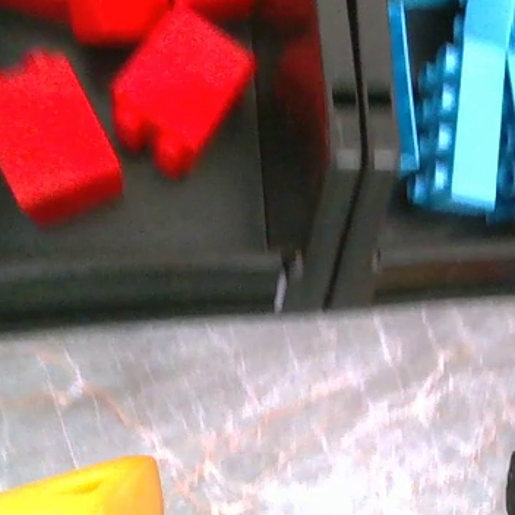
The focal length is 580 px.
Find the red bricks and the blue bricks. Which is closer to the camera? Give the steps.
Red bricks: pixel (179, 85), depth ≈ 18.6 cm
Blue bricks: pixel (493, 136), depth ≈ 21.9 cm
Comparison: 18.6 < 21.9
Closer to the camera: red bricks
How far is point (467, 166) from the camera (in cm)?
21.5
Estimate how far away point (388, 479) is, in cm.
22.7
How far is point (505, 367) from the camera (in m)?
0.25
